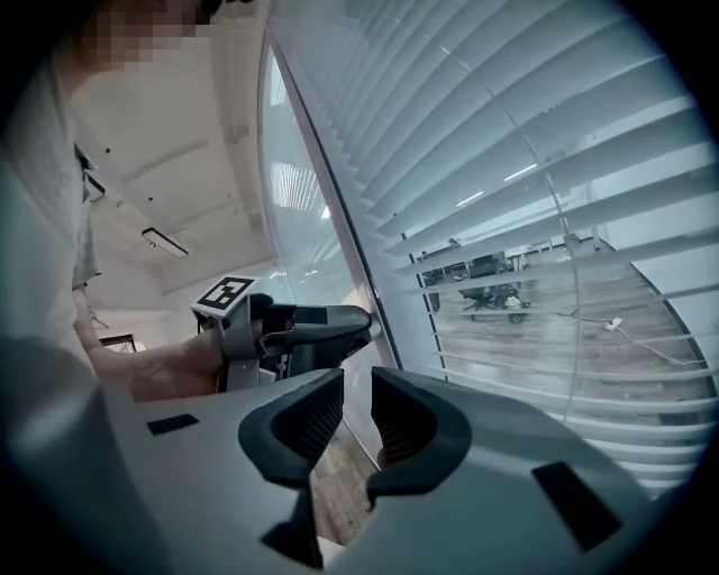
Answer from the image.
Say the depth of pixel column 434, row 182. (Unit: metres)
Looks like 0.15 m.
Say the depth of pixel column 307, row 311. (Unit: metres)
Looks like 0.17 m.
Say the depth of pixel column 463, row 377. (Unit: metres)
Looks like 0.19 m.
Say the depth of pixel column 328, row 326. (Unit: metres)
Looks like 0.16 m.
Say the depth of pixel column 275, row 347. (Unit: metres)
Looks like 0.16 m.
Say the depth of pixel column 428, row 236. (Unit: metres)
Looks like 0.17 m.
